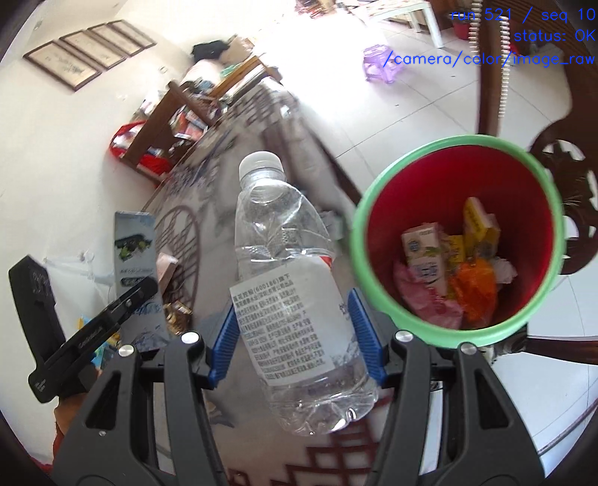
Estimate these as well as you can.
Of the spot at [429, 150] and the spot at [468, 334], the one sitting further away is the spot at [429, 150].
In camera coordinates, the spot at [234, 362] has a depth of 10.2 inches.
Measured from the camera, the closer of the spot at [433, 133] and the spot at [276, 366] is the spot at [276, 366].
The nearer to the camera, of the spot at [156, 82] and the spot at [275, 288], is the spot at [275, 288].
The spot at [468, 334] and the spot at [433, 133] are 47.4 inches apart.
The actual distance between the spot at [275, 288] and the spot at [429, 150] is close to 10.8 inches.
